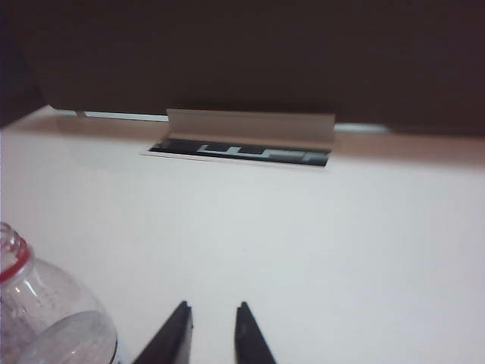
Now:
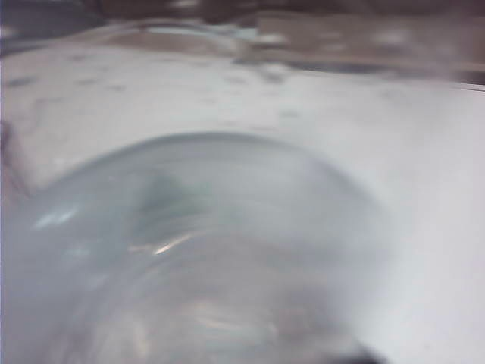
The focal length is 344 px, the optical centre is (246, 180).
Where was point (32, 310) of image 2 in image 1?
out of view
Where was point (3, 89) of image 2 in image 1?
out of view
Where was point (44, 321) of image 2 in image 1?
out of view
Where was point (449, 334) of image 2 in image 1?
[228, 349]
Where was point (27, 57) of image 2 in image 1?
out of view
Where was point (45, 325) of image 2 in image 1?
out of view
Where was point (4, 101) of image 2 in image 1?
out of view
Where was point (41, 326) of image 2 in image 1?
out of view
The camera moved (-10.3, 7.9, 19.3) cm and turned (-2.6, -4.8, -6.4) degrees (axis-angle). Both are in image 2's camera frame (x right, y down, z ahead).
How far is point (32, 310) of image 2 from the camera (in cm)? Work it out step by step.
Match in image 1: out of view, so can't triangulate
Estimated depth ≈ 19.6 cm
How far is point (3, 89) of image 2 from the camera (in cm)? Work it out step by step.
Match in image 1: out of view, so can't triangulate
Estimated depth ≈ 54.6 cm
